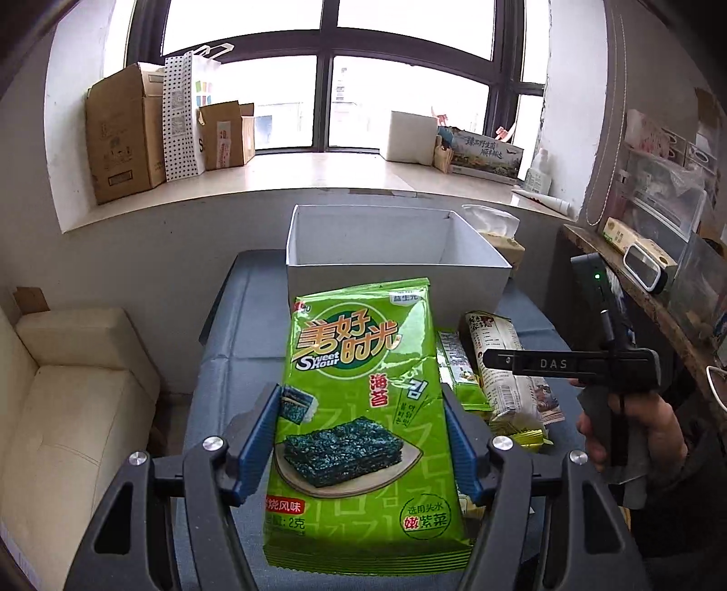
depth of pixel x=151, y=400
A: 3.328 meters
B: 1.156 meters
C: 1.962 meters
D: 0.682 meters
D: 0.682 meters
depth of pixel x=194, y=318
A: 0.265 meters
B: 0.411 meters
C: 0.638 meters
C: 0.638 meters
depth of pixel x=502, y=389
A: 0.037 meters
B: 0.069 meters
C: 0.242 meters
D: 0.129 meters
C: 0.242 meters
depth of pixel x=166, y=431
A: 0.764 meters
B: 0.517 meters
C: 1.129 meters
A: 0.764 meters
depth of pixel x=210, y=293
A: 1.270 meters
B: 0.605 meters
B: 0.605 meters
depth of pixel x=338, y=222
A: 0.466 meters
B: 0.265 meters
A: 0.466 meters
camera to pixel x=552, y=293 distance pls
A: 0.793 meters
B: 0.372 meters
A: 0.793 meters
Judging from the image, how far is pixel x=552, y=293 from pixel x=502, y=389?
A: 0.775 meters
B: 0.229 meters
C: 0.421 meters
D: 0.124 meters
A: 0.775 meters
